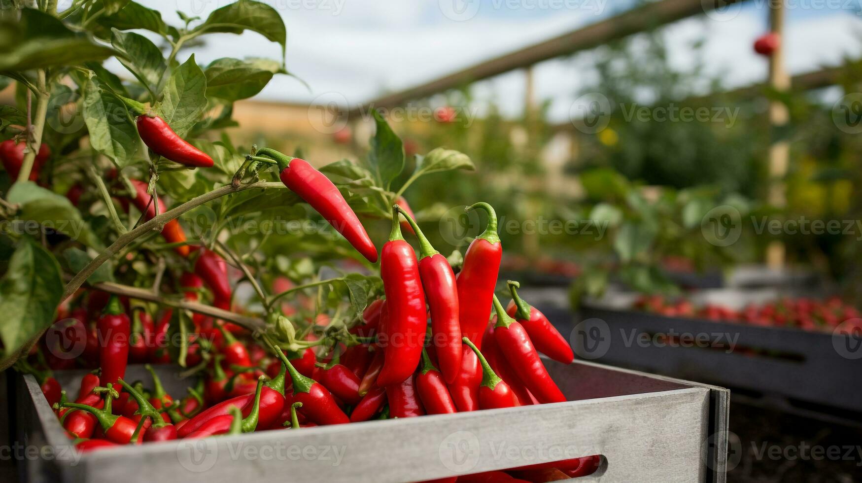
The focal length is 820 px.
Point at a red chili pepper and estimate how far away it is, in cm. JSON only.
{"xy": [401, 308], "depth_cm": 51.1}
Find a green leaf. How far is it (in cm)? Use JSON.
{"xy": [51, 212], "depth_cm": 42.6}
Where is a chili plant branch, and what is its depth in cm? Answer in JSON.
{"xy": [154, 227], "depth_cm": 48.7}
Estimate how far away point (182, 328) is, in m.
0.640
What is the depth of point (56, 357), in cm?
63.7
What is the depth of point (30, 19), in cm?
41.0
